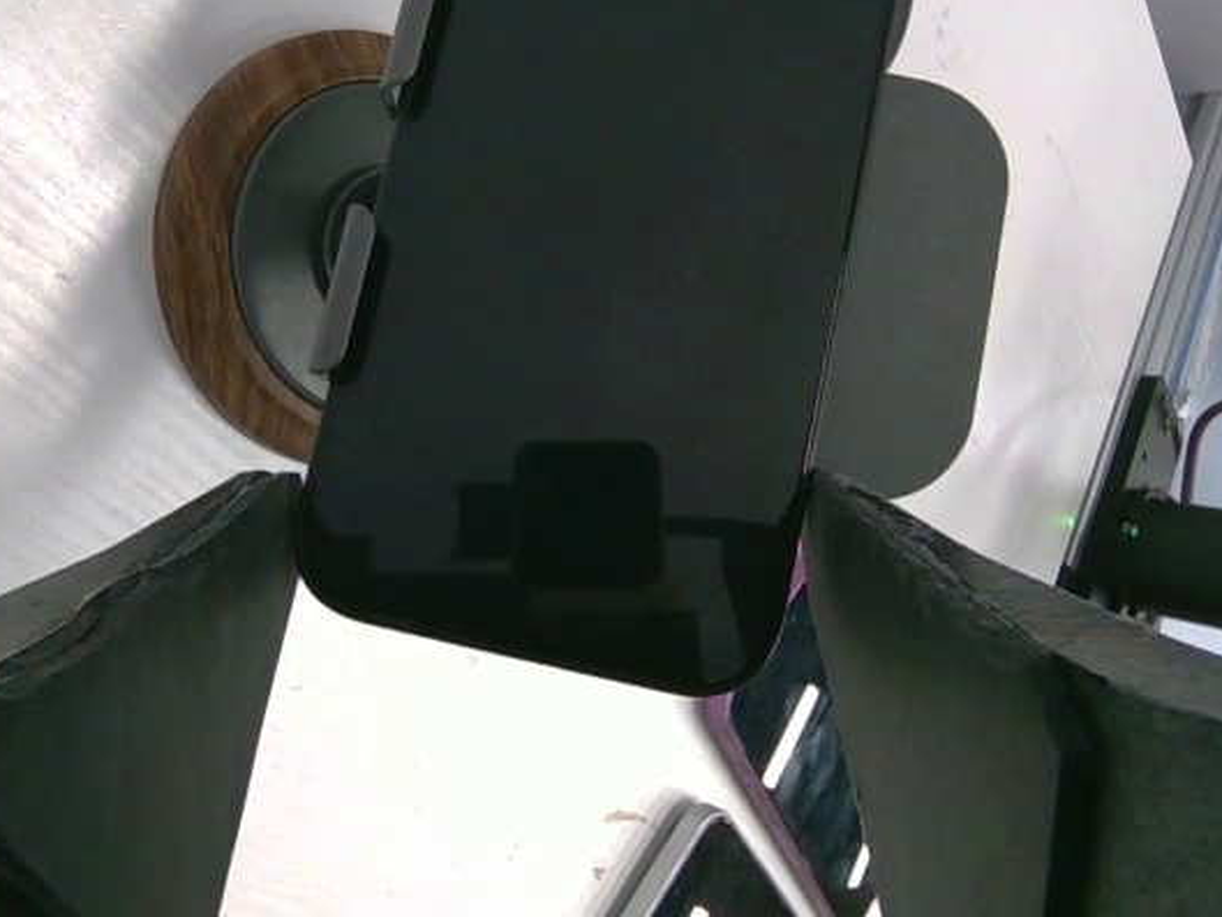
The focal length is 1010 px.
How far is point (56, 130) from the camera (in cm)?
17.7
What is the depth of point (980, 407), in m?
0.428
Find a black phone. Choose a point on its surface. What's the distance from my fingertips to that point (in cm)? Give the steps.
Where the fingertips would meet: at (546, 498), depth: about 14.9 cm
Black phone: at (553, 518), depth: about 14.4 cm
Ahead = object depth - fingertip depth = 14.4 - 14.9 = -0.5 cm
Right of the fingertips: about 0.1 cm
Down from the fingertips: about 0.2 cm
Straight-line distance = sqrt(ahead^2 + right^2 + down^2) = sqrt((-0.5)^2 + 0.1^2 + 0.2^2) = 0.5 cm
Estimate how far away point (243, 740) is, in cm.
12.4
